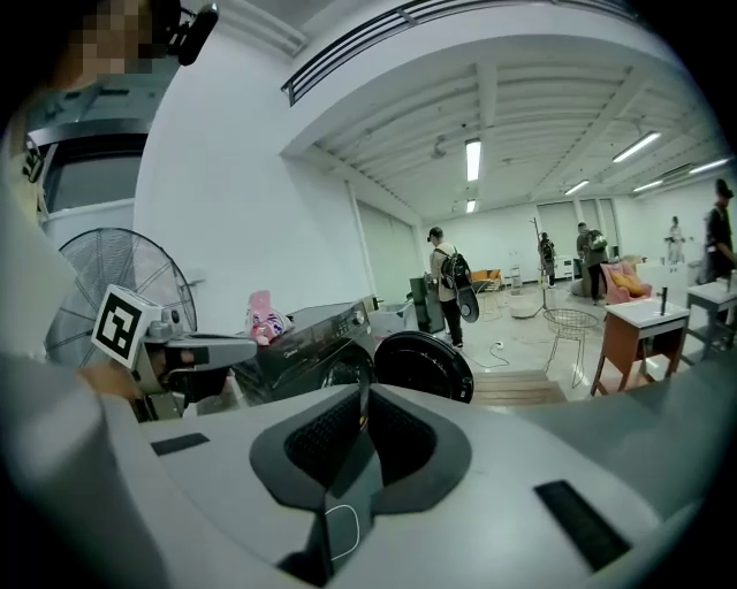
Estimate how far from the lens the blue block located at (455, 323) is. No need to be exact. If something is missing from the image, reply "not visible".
not visible
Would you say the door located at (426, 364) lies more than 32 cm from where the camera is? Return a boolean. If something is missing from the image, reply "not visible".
true
